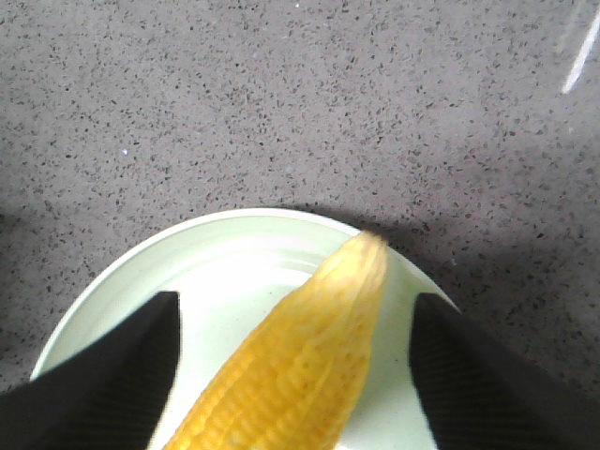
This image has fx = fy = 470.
**Question:** How far does the white plate at [232, 262] sit to either side of the jaws?
(A) left 28 millimeters
(B) right 28 millimeters
**Answer:** (A)

**Question:** How far must I push the gripper forward so the fingertips line up with the white plate at [232, 262]?
(A) 36 millimeters
(B) 72 millimeters
**Answer:** (B)

